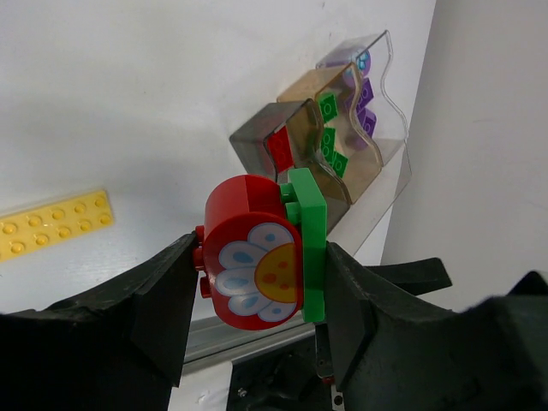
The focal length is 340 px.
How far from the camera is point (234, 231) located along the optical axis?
123 millimetres

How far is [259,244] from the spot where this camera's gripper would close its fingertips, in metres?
0.022

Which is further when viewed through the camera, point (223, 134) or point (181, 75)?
point (223, 134)

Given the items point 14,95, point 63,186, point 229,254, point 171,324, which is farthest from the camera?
point 63,186

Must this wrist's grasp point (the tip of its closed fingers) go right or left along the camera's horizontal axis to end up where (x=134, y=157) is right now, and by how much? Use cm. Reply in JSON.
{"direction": "left", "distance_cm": 12.1}

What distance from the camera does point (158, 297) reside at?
3.73 inches

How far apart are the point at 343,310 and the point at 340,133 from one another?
0.405 meters

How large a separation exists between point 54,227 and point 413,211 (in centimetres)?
61.3

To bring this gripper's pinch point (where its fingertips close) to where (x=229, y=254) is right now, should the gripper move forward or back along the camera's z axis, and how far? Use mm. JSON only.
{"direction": "back", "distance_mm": 21}

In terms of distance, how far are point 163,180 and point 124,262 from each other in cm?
8.7

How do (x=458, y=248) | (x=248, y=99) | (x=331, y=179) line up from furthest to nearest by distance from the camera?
(x=458, y=248), (x=331, y=179), (x=248, y=99)

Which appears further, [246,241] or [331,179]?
[331,179]

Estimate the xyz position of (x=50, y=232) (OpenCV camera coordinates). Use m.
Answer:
(-0.177, 0.019, 0.264)

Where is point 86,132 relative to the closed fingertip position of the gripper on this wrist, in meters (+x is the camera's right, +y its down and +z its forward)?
(-0.148, -0.079, 0.124)

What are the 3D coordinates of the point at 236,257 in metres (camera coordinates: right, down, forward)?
(-0.014, 0.019, 0.129)

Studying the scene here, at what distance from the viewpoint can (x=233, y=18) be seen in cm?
34.1

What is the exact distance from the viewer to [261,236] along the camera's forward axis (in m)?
0.126

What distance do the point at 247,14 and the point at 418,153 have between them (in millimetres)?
460

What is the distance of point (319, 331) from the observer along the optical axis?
0.242 metres

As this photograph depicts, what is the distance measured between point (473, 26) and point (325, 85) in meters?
0.436

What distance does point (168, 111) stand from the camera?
0.316 metres

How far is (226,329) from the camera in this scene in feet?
1.434

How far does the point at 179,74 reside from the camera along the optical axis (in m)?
0.316

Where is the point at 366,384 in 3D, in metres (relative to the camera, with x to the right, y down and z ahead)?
(0.021, 0.041, 0.078)

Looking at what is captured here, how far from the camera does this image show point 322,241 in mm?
131

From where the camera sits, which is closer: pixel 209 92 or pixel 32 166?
pixel 32 166

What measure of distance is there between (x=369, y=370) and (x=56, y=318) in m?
0.062
